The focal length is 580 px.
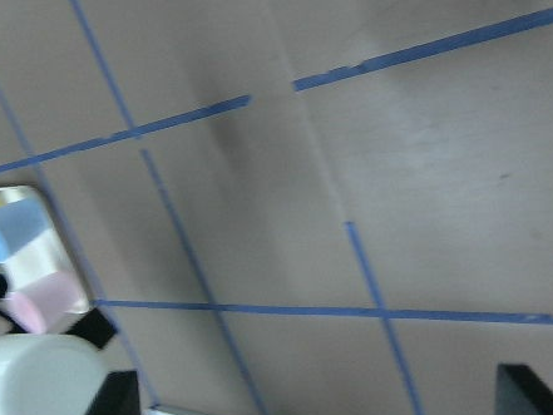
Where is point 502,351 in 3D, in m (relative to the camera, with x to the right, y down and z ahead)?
(0.199, 0.127, 0.524)

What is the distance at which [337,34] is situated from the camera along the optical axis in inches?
18.44

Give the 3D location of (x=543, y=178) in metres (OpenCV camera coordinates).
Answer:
(0.197, -0.021, 0.432)

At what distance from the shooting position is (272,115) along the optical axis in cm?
54.4

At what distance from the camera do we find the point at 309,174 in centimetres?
55.3

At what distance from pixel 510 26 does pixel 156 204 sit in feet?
1.489

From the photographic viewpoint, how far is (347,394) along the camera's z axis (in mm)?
667

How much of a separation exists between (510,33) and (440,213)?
160 mm

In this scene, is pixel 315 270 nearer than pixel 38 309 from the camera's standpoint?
Yes

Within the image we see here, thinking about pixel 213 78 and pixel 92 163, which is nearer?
pixel 213 78

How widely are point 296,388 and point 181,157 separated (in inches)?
12.22

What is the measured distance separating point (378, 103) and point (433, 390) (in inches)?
11.74

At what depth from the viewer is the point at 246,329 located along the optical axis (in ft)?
2.359

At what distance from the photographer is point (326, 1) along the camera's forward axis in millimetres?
461

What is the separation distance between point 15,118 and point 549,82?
26.78 inches

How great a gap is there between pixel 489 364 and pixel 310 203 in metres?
0.217

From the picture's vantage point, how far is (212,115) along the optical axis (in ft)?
1.928

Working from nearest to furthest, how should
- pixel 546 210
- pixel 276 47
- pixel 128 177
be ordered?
pixel 546 210
pixel 276 47
pixel 128 177

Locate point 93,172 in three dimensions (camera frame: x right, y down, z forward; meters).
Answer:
(-0.236, -0.045, 0.749)

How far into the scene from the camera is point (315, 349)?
663mm

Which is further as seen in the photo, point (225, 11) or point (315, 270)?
point (315, 270)

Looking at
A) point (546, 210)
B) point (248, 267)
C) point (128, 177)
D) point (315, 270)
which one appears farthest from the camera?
point (128, 177)

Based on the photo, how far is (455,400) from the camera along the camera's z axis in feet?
1.907
